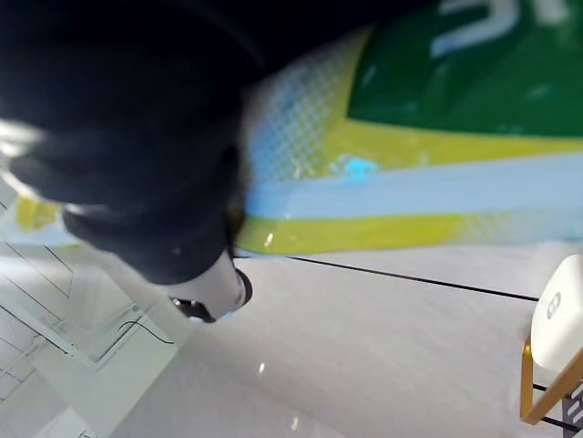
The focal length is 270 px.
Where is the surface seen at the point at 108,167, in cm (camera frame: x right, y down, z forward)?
(-4.2, -1.5, 6.5)

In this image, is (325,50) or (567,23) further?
(325,50)

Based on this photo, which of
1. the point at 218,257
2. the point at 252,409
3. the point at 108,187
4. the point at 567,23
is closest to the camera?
the point at 567,23

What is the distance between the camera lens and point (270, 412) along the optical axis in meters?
1.299

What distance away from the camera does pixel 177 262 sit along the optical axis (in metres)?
0.093

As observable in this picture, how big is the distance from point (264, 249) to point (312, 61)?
58 millimetres

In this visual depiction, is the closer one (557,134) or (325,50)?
(557,134)

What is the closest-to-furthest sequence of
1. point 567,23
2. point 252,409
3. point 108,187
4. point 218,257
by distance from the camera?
point 567,23 < point 108,187 < point 218,257 < point 252,409

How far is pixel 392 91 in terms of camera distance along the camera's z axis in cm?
6.1

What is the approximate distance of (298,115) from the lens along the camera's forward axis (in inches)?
2.81

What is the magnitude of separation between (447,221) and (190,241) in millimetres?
73

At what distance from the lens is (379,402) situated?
0.816 meters

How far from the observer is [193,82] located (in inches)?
2.69

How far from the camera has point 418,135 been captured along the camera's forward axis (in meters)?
0.060

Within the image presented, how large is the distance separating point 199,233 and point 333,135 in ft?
0.166

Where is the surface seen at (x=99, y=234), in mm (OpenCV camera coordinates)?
(-55, 2, 81)

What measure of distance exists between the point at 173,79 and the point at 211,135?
0.015m

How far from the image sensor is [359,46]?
63 mm

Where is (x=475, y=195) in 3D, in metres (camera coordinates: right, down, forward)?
(0.042, -0.007, 0.061)

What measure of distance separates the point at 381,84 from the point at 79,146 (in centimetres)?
6.9

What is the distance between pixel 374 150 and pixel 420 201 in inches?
0.63

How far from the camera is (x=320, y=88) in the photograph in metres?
0.072
